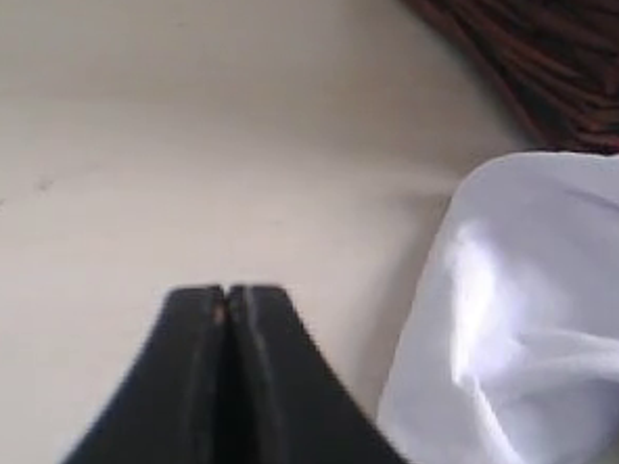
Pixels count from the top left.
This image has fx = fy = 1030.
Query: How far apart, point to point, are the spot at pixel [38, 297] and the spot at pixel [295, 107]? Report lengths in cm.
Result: 14.8 cm.
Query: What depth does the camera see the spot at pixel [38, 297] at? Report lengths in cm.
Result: 34.0 cm.
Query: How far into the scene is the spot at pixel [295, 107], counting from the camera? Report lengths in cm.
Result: 43.6 cm.
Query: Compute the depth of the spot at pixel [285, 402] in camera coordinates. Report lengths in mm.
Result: 91 mm.
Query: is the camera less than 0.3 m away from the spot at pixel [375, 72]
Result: No.
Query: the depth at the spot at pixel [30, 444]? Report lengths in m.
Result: 0.302 m.
